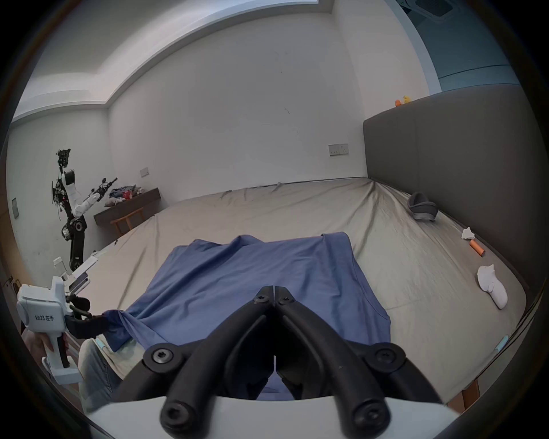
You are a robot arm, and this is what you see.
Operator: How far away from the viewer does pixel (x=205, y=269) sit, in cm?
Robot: I'd say 41.7 cm.
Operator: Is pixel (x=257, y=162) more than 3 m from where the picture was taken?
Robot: Nope
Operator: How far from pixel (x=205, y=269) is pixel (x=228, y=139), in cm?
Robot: Around 128.6 cm.
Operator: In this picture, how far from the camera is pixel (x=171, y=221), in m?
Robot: Depth: 0.958 m.
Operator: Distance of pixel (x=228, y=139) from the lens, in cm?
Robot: Maybe 133.2 cm.
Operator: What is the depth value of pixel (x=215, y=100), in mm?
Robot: Somewhere near 1188 mm.
